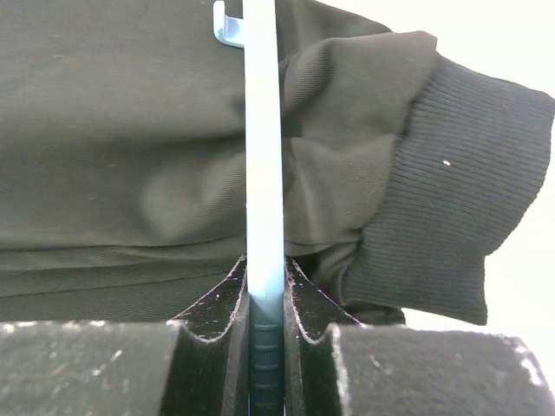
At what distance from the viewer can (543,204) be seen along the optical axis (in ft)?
1.073

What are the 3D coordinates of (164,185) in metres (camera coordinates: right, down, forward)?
(-0.050, -0.011, 0.149)

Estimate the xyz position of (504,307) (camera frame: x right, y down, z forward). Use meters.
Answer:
(0.219, 0.093, 0.324)

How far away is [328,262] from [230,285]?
0.065m

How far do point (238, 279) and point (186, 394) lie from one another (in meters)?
0.077

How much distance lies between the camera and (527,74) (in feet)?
1.160

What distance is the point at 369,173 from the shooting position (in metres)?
0.146

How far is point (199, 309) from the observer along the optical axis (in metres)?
0.084

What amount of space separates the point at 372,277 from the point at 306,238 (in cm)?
4.0

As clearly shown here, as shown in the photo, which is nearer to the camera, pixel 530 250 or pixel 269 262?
pixel 269 262

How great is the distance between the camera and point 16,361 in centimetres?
3.2

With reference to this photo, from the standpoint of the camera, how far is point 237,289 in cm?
9.9

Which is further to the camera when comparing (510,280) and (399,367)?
(510,280)

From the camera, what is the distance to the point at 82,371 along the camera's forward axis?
32 millimetres

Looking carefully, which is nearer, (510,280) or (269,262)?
(269,262)

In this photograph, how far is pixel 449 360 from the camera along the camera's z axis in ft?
0.107

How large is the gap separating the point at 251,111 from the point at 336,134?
57mm
